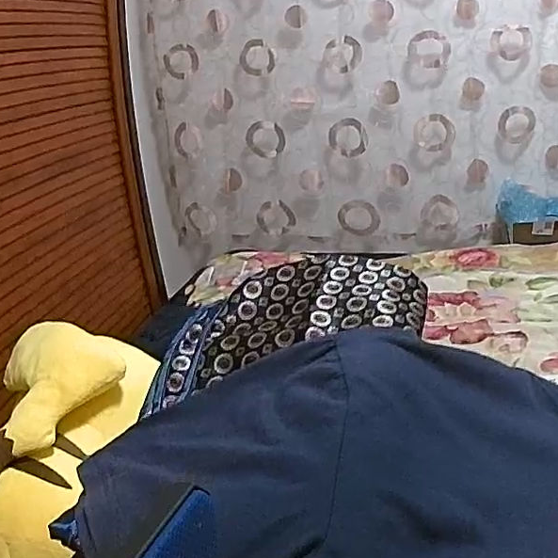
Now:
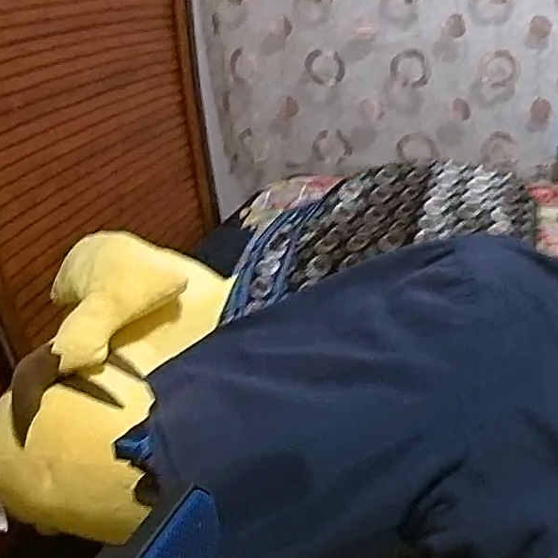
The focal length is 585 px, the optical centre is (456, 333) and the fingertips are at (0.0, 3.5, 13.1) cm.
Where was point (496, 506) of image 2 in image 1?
out of view
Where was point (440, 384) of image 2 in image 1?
[315, 472]
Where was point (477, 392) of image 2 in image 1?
[342, 479]
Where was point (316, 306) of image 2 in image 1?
[218, 403]
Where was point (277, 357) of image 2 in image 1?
[184, 450]
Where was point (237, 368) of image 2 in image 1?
[151, 460]
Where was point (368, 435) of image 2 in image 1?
[247, 519]
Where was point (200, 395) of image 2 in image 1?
[119, 486]
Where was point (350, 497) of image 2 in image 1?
out of view
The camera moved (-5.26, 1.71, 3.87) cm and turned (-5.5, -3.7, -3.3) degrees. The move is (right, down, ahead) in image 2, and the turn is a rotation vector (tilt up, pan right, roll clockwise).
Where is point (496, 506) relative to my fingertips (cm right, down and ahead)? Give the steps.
In image 1: out of view, so can't triangulate
Estimated depth ≈ 22.1 cm
Right of the camera ≈ 1.5 cm
Down from the camera ≈ 6.8 cm
Offset = (right, down, depth) - fingertips = (1.5, 6.8, 22.1) - (0.0, 3.5, 13.1) = (1.5, 3.3, 9.0) cm
Would the fingertips close on that exact spot? no
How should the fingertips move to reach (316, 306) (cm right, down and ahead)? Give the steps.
In image 1: (218, 403)
Lens distortion: too large to triangulate
Estimated depth ≈ 32.8 cm
Right of the camera ≈ -8.0 cm
Down from the camera ≈ -1.5 cm
Offset = (right, down, depth) - fingertips = (-8.0, -1.5, 32.8) - (0.0, 3.5, 13.1) = (-8.0, -5.0, 19.7) cm
Would the fingertips close on that exact spot? no
